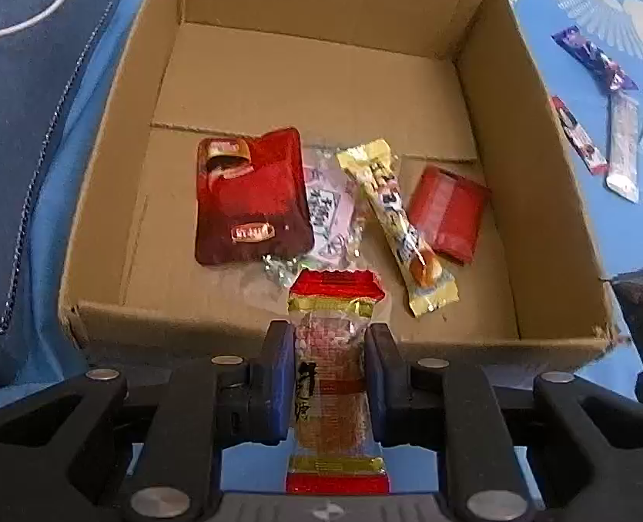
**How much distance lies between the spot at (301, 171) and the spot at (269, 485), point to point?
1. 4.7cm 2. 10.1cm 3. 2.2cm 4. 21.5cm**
4.

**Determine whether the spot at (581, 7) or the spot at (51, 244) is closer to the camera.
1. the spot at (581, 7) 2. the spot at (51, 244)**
2.

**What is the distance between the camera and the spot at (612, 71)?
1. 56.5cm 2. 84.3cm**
1.

